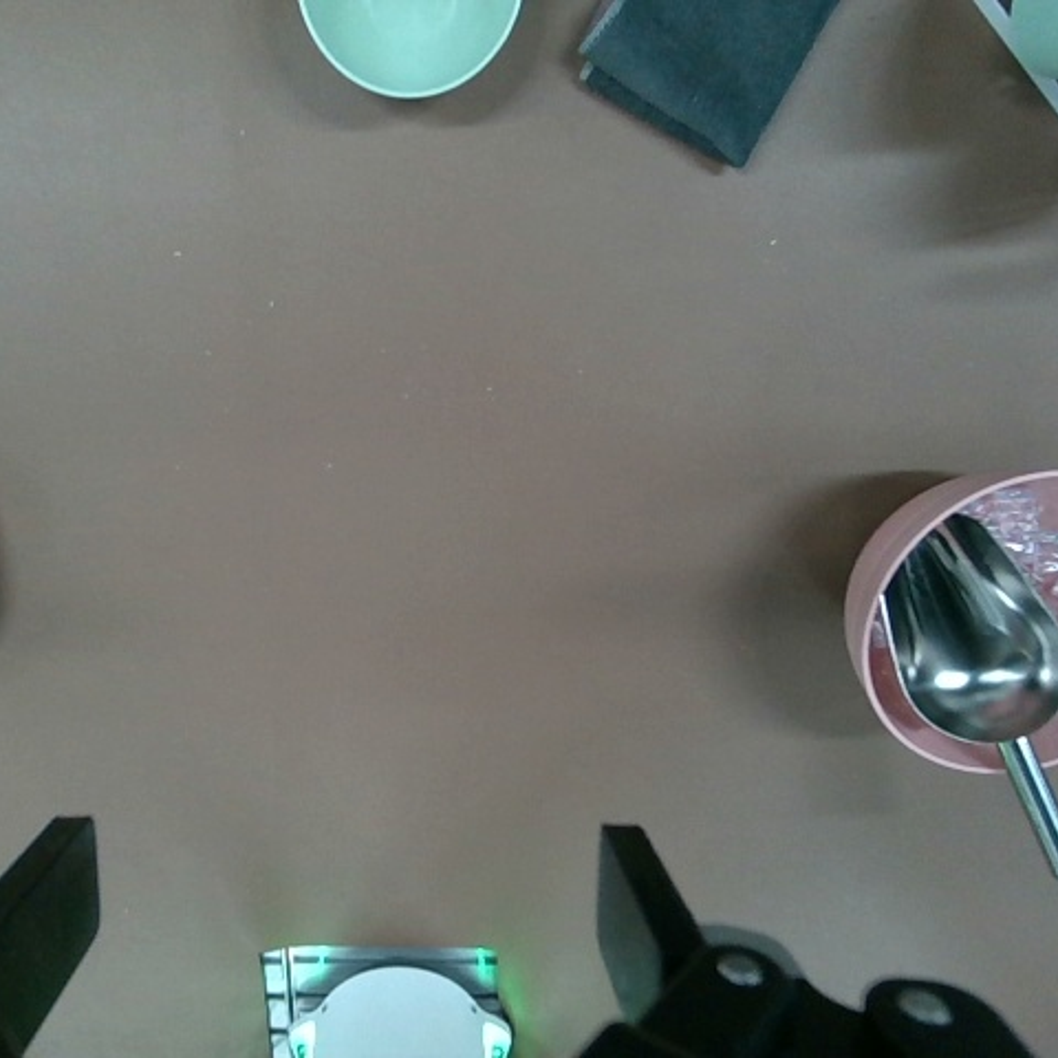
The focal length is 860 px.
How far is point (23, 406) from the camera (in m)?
0.57
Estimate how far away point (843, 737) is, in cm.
63.5
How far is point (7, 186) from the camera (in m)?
0.53
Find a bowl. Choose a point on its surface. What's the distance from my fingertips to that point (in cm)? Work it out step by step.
Where the fingertips would meet: at (355, 843), depth ≈ 16.4 cm
Bowl: at (408, 49), depth ≈ 48.6 cm
Ahead = object depth - fingertip depth = 48.6 - 16.4 = 32.2 cm
Right of the fingertips ≈ 0.9 cm
Down from the fingertips ≈ -33.7 cm
Distance = sqrt(ahead^2 + right^2 + down^2) = sqrt(32.2^2 + 0.9^2 + (-33.7)^2) = 46.6 cm
